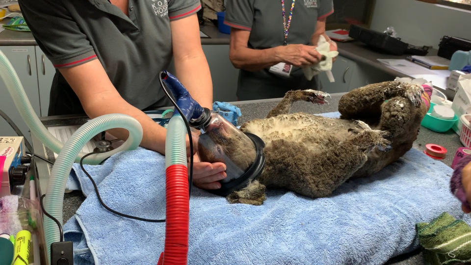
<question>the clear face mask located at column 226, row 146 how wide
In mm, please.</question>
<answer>I'd estimate 129 millimetres.</answer>
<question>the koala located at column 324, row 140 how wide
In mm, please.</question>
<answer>I'd estimate 239 millimetres.</answer>
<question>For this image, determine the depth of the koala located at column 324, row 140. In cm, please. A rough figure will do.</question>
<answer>Maybe 117 centimetres.</answer>
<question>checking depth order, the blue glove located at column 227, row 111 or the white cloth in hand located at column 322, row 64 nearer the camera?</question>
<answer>Looks like the blue glove.</answer>
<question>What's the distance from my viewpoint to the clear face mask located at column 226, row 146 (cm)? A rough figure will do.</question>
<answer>Its depth is about 107 centimetres.</answer>
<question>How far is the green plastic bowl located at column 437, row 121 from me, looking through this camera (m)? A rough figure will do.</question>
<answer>It's roughly 1.49 metres from the lens.</answer>
